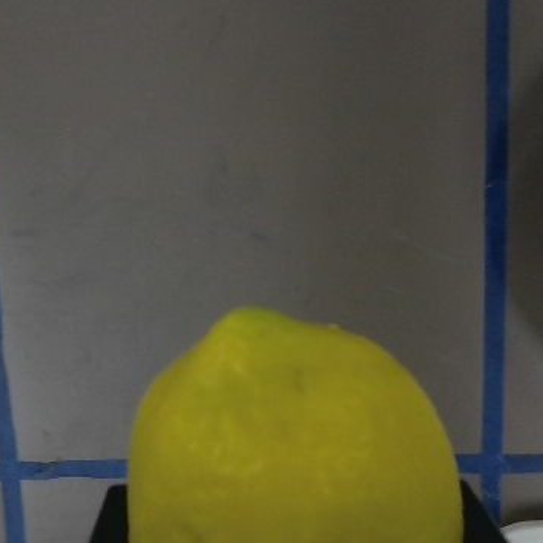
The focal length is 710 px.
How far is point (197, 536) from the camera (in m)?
0.115
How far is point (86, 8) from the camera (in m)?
0.316
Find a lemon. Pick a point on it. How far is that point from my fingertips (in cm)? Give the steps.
Where the fingertips would meet: at (285, 517), depth ≈ 16.0 cm
Lemon: at (296, 494), depth ≈ 11.3 cm
Forward = object depth - fingertip depth = 11.3 - 16.0 = -4.7 cm
Right of the fingertips ≈ -0.2 cm
Down from the fingertips ≈ -2.0 cm
Total distance = √(forward² + right² + down²) = √((-4.7)² + (-0.2)² + (-2.0)²) = 5.1 cm
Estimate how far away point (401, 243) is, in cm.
33.0
